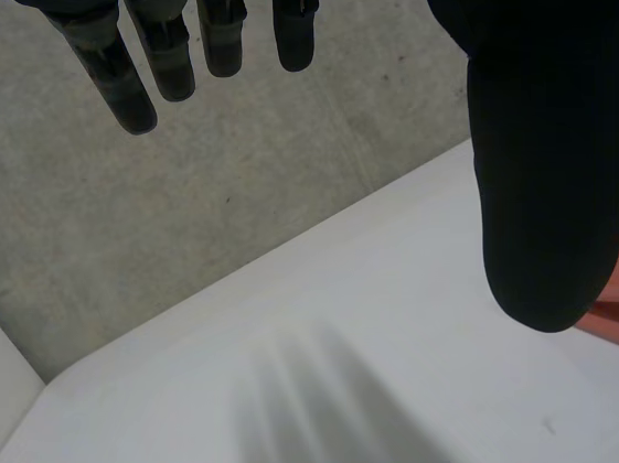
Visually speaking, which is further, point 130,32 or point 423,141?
point 423,141

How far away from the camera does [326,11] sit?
0.64 m

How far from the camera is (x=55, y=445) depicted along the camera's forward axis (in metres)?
0.40

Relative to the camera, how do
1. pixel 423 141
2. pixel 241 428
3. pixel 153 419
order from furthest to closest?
pixel 423 141 → pixel 153 419 → pixel 241 428

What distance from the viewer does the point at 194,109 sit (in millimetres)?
620

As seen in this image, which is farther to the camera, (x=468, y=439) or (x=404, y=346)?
(x=404, y=346)

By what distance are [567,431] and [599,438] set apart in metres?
0.01

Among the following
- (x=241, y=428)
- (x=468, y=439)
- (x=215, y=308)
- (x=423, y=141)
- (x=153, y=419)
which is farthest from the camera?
(x=423, y=141)

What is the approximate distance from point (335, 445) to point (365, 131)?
0.54 m

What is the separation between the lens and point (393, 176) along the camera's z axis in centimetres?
71.0

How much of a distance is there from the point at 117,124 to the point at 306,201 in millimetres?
292

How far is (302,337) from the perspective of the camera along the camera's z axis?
36.6cm

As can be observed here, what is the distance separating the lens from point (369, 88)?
0.68 meters

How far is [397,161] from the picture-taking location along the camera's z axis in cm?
70.9

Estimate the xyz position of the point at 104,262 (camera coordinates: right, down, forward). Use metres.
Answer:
(-0.295, 0.045, 0.620)

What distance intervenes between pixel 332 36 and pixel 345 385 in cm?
54.2

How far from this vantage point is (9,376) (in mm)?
545

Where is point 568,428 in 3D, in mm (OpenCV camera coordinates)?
(111, 84, 183)

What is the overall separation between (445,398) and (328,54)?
1.826 feet

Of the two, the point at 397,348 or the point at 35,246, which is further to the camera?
the point at 35,246

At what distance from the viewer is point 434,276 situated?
1.170ft

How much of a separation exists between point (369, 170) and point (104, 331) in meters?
0.47

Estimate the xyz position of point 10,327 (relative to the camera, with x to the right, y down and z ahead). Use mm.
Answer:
(-417, 135, 599)
